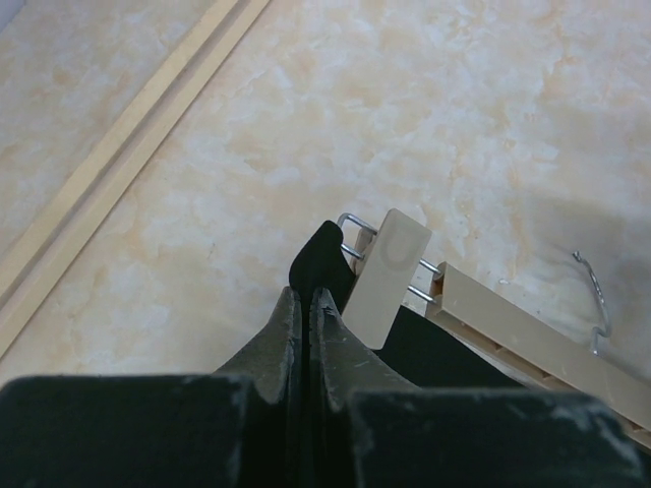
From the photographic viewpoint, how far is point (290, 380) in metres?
0.077

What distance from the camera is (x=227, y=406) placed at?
0.033m

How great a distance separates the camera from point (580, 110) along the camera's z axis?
328 millimetres

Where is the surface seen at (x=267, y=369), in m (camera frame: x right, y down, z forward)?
(-0.011, 0.023, 0.082)

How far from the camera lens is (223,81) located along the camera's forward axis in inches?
13.57

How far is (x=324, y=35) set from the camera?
0.358 metres

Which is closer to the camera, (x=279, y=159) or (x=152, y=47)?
(x=279, y=159)

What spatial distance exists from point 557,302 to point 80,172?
30.9cm

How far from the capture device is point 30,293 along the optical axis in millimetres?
272

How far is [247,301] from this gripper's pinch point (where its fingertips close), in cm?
14.3

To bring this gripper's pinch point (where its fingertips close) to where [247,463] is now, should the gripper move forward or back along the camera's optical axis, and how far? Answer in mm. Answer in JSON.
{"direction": "back", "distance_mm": 111}

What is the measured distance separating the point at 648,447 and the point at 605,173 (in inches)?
7.17

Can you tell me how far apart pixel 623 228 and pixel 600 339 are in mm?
78

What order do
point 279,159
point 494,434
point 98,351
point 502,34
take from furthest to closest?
point 502,34, point 279,159, point 98,351, point 494,434

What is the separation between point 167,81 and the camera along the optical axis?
29.6 cm

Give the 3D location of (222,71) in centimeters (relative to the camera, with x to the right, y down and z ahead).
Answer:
(-8.3, -13.8, 34.8)

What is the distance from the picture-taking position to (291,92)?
0.340m

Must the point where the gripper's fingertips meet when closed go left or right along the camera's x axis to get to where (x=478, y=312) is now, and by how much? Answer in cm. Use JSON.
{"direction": "right", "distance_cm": 6.9}

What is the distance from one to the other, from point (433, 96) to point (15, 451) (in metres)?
0.346

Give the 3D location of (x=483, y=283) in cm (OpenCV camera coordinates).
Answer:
(10.1, 2.5, 28.5)

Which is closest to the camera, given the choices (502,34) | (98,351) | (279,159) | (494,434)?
(494,434)

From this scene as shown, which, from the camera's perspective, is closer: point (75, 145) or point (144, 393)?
point (144, 393)

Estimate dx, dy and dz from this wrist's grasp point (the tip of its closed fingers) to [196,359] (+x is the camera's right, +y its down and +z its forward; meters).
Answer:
(-0.075, 0.053, 0.123)

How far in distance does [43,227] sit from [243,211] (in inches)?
4.88

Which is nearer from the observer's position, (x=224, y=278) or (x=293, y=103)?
(x=224, y=278)

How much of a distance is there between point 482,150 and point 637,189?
0.345ft

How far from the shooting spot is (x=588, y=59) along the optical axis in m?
0.344
